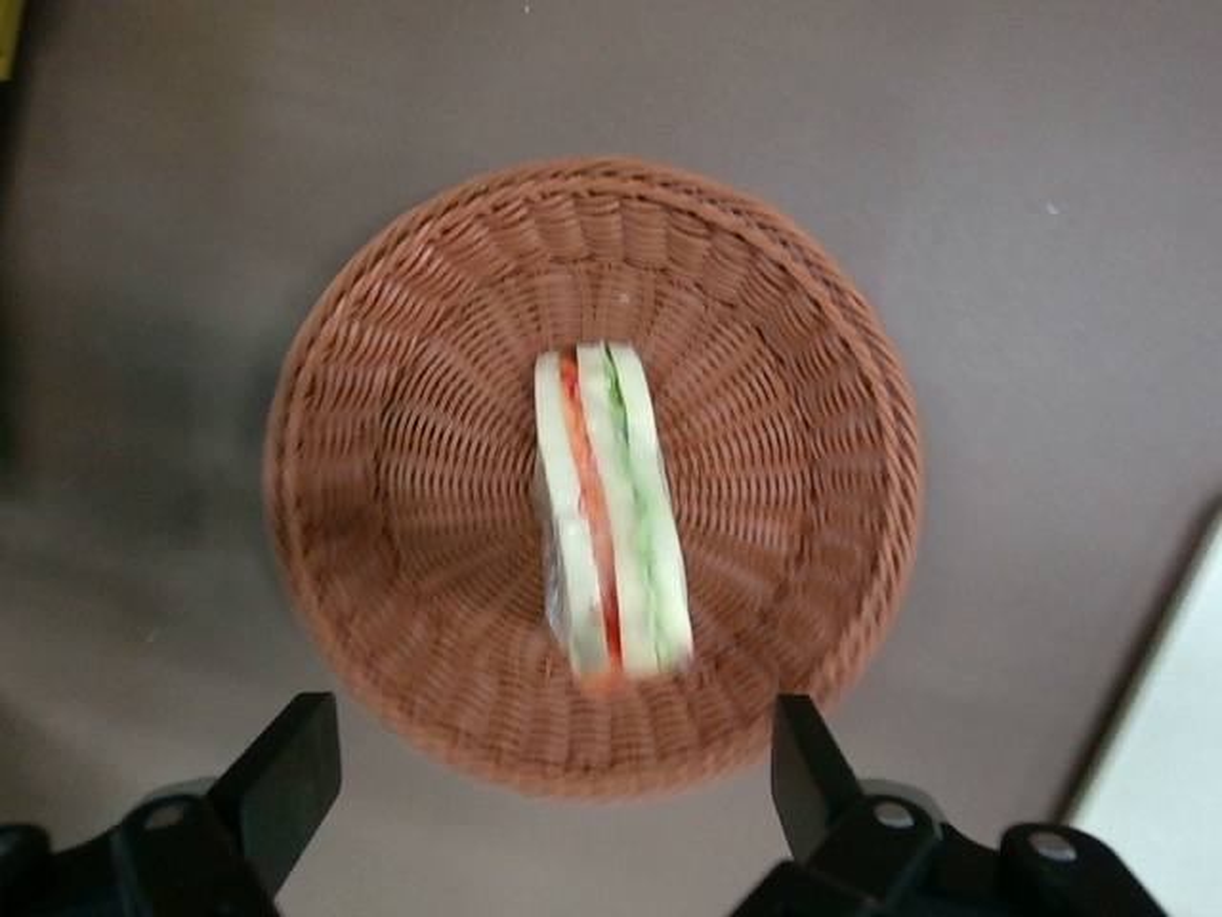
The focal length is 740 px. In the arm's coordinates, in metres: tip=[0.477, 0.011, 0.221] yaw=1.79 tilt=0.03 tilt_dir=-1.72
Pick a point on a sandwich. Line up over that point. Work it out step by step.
Sandwich: at (606, 512)
Spot straight below the gripper: (592, 558)
Gap right in the picture ≈ 0.005 m
Gap up in the picture ≈ 0.015 m
Picture right, in the arm's axes = (cos(yaw), sin(yaw)) = (cos(1.79), sin(1.79)) = (-0.217, 0.976)
Picture up, in the arm's axes = (-sin(yaw), cos(yaw)) = (-0.976, -0.217)
Move = gap right × picture right + gap up × picture up = 0.005 × (-0.217, 0.976) + 0.015 × (-0.976, -0.217) = (-0.016, 0.002) m
New position = tip + move = (0.477, 0.011) + (-0.016, 0.002) = (0.461, 0.013) m
Length of the move = √((-0.016)² + 0.002²) = 0.016 m
Lined up before moving (within 0.02 m)? 0.016 < 0.02, so yes
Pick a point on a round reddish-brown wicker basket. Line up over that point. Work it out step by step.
Round reddish-brown wicker basket: at (400, 497)
Spot straight below the gripper: (592, 558)
Gap right in the picture ≈ -0.102 m
Gap up in the picture ≈ 0.006 m
Picture right, in the arm's axes = (cos(yaw), sin(yaw)) = (cos(1.79), sin(1.79)) = (-0.217, 0.976)
Picture up, in the arm's axes = (-sin(yaw), cos(yaw)) = (-0.976, -0.217)
Move = gap right × picture right + gap up × picture up = -0.102 × (-0.217, 0.976) + 0.006 × (-0.976, -0.217) = (0.016, -0.101) m
New position = tip + move = (0.477, 0.011) + (0.016, -0.101) = (0.493, -0.090) m
Length of the move = √(0.016² + (-0.101)²) = 0.102 m
Lined up before moving (within 0.02 m)? 0.102 ≥ 0.02, so no
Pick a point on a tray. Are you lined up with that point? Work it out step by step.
Tray: at (1169, 765)
Spot straight below the gripper: (592, 558)
Gap right in the picture ≈ 0.306 m
Gap up in the picture ≈ -0.146 m
Picture right, in the arm's axes = (cos(yaw), sin(yaw)) = (cos(1.79), sin(1.79)) = (-0.217, 0.976)
Picture up, in the arm's axes = (-sin(yaw), cos(yaw)) = (-0.976, -0.217)
Move = gap right × picture right + gap up × picture up = 0.306 × (-0.217, 0.976) + (-0.146) × (-0.976, -0.217) = (0.076, 0.330) m
New position = tip + move = (0.477, 0.011) + (0.076, 0.330) = (0.553, 0.341) m
Length of the move = √(0.076² + 0.330²) = 0.339 m
Lined up (within 0.02 m)? 0.339 ≥ 0.02, so no
